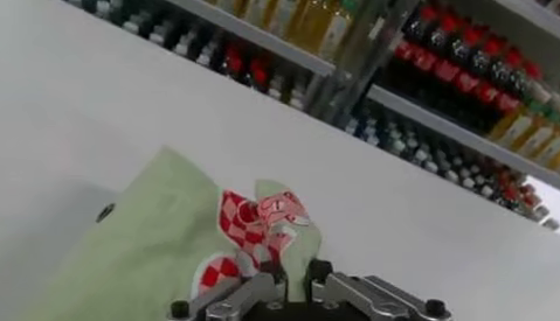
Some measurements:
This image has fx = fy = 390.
In three-dimensional space, how far apart are the surface at 324,154 and the surface at 37,227?
=> 0.337 m
So is the surface at 113,112 further from the camera than 0.81 m, would you say?
=> nope
quick q: the surface at 262,133 farther from cam than the surface at 11,175?
=> yep
Straight-line distance, the surface at 113,112 to the surface at 11,175?
=> 0.124 m
I need to know: is the surface at 81,159 over 0.2 m from the camera?
=> yep
Is the surface at 37,227 at less than 0.43 m from the camera?
=> yep
Seen from the camera, which is farther off, the surface at 239,16 or the surface at 324,154?
=> the surface at 239,16
